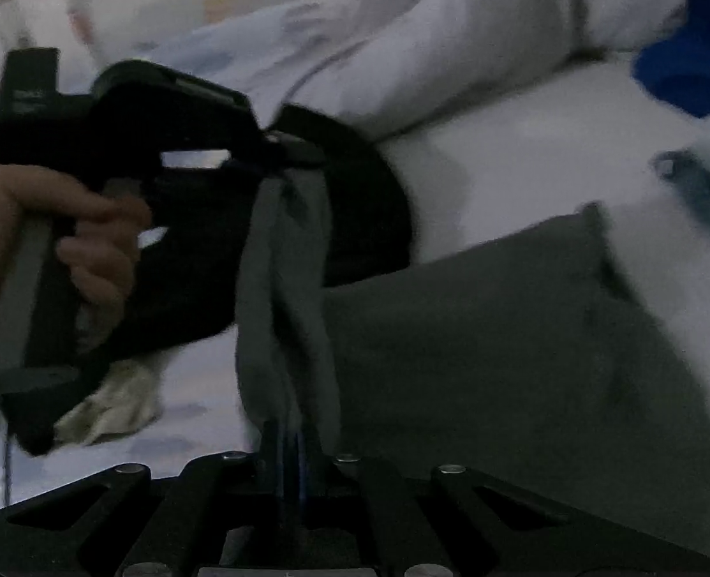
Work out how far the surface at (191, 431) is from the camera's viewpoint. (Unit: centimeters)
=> 37.9
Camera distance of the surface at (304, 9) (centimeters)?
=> 84.2
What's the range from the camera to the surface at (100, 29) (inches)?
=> 45.1
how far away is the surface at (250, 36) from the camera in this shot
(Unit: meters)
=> 0.857
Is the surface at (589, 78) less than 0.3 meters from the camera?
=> No.
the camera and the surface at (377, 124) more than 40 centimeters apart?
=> Yes.
